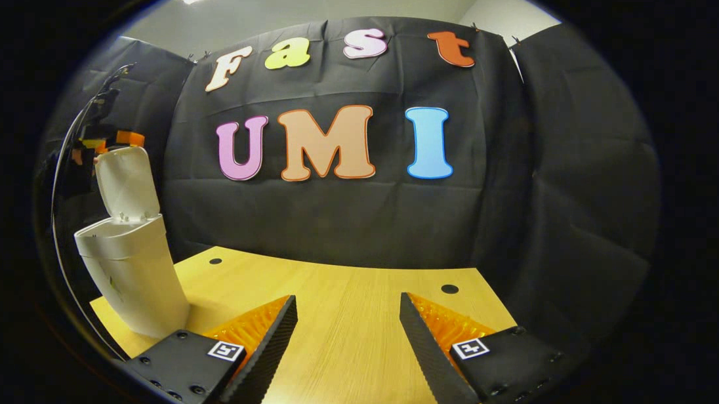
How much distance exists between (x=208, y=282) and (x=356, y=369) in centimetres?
51.6

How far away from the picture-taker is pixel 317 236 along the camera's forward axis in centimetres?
77.8

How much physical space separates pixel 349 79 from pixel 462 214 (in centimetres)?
71.7

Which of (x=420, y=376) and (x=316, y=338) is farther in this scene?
(x=316, y=338)

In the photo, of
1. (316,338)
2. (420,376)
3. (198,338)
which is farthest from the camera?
(316,338)

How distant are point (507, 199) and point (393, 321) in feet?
2.017

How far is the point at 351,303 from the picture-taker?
1.573 ft

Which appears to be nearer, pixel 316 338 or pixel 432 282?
pixel 316 338

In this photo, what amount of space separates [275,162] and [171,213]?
738 mm

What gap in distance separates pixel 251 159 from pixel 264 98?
326 mm

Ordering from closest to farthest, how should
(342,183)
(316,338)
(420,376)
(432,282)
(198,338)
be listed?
(198,338) < (420,376) < (316,338) < (432,282) < (342,183)

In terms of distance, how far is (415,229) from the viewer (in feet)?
2.362

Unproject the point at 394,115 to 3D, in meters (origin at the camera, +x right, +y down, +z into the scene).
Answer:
(0.129, -0.351, 0.711)

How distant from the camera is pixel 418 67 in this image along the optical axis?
691 mm

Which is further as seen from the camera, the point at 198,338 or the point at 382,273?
the point at 382,273

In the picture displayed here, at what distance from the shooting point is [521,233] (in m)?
0.657

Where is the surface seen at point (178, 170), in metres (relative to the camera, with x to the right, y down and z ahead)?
(-0.948, -0.222, 0.833)

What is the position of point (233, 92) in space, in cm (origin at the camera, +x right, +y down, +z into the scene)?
(-59.7, -63.8, 80.8)

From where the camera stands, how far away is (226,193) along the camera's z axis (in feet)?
2.700

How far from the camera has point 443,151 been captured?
0.686 metres

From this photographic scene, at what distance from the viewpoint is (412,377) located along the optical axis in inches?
9.13

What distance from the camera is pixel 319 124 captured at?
0.757 m

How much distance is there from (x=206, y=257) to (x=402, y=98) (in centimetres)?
102.0
